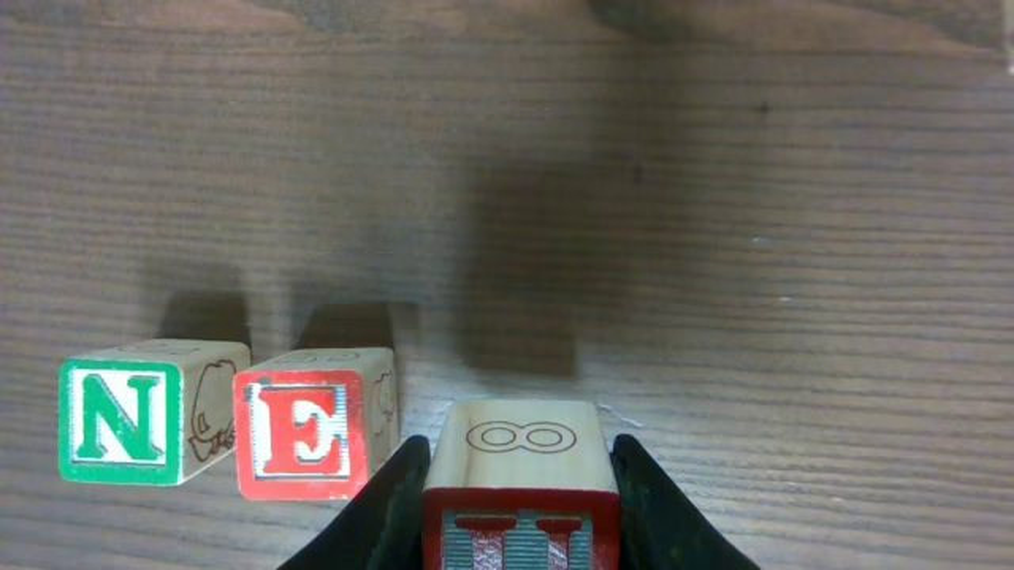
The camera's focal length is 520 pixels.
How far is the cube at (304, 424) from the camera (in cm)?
12.6
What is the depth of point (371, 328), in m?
0.14
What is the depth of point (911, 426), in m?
0.14
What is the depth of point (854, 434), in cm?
14.1
